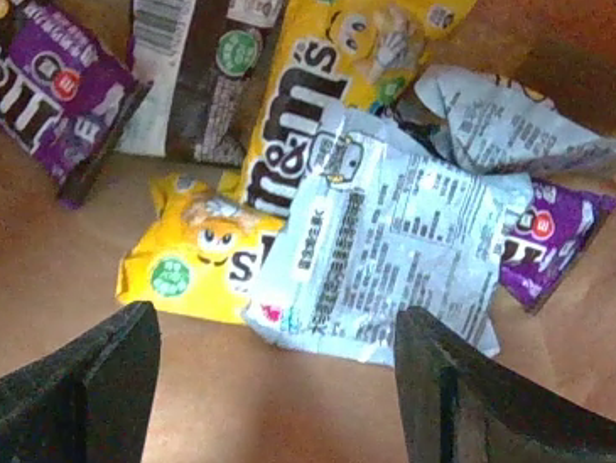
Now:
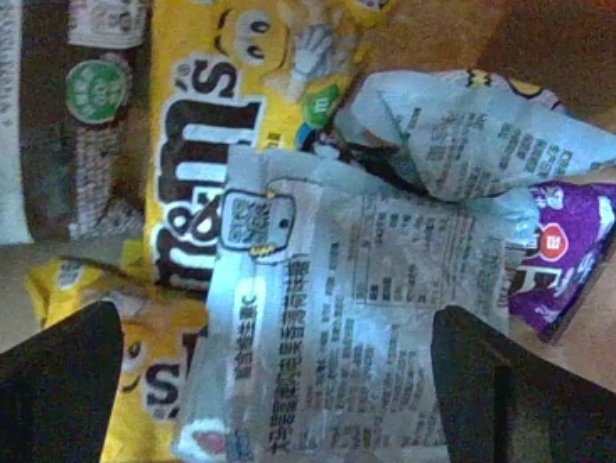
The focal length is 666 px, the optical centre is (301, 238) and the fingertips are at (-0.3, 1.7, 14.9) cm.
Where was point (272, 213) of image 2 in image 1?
[347, 153]
